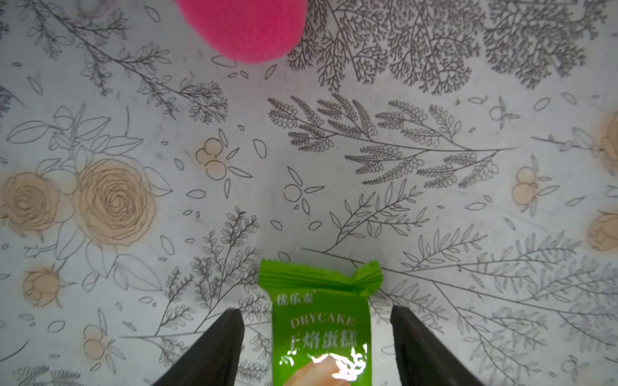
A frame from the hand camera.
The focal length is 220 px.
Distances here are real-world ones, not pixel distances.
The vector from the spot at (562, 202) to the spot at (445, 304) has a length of 7.0 cm.
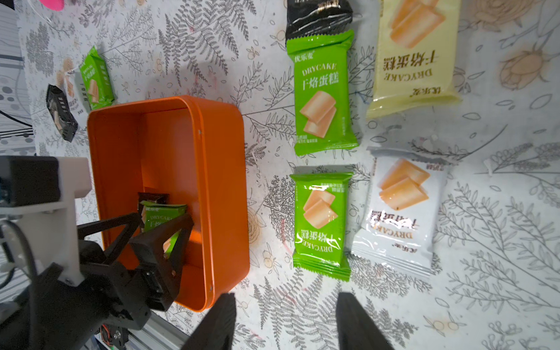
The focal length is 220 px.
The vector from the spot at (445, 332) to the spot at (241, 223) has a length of 18.5 cm.
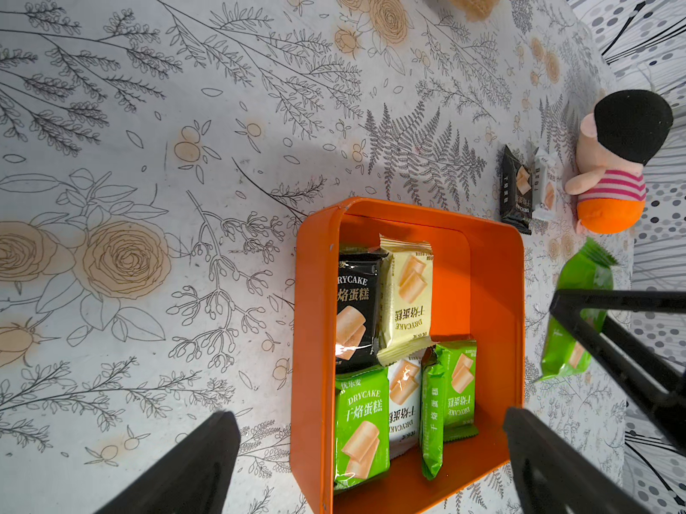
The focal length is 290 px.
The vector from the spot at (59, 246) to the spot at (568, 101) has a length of 58.8 cm.
